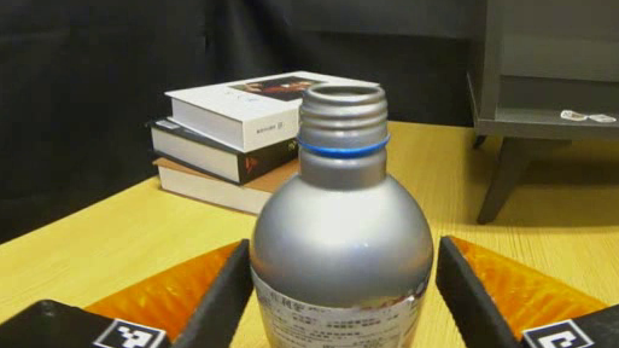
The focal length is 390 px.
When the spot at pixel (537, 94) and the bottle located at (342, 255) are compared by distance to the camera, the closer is the bottle located at (342, 255).
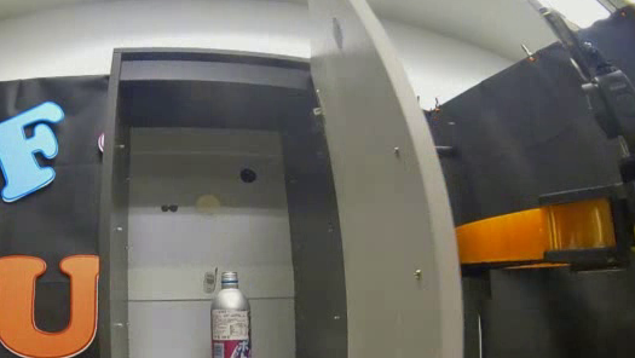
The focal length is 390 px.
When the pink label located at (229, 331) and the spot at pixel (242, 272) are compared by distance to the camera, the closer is the pink label located at (229, 331).
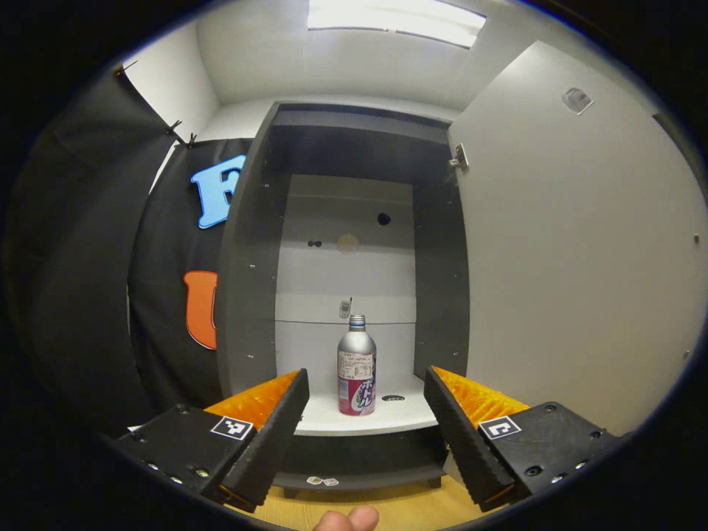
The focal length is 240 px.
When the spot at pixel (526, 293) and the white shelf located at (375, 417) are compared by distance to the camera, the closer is the spot at pixel (526, 293).
